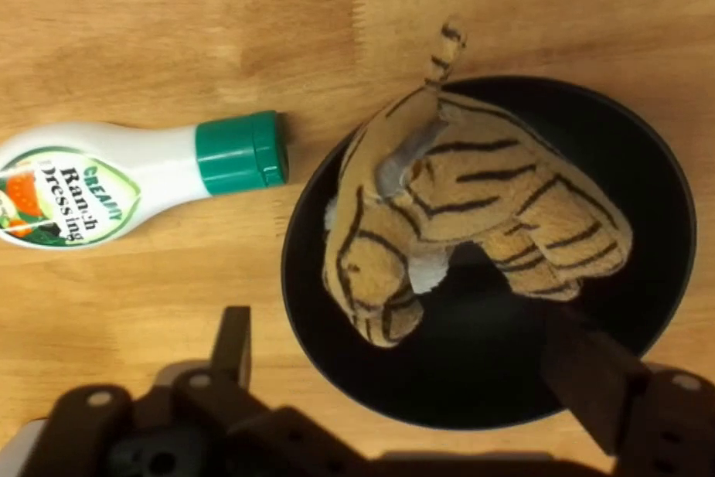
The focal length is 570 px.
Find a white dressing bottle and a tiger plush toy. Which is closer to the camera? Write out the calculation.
White dressing bottle: pixel (76, 180), depth ≈ 26.0 cm
Tiger plush toy: pixel (454, 178), depth ≈ 17.6 cm
Compare the depths: 17.6 < 26.0
Closer: tiger plush toy
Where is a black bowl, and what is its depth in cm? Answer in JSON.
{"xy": [454, 381], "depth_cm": 28.6}
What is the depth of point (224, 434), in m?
0.098
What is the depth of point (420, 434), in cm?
36.9
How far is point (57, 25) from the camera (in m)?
0.270
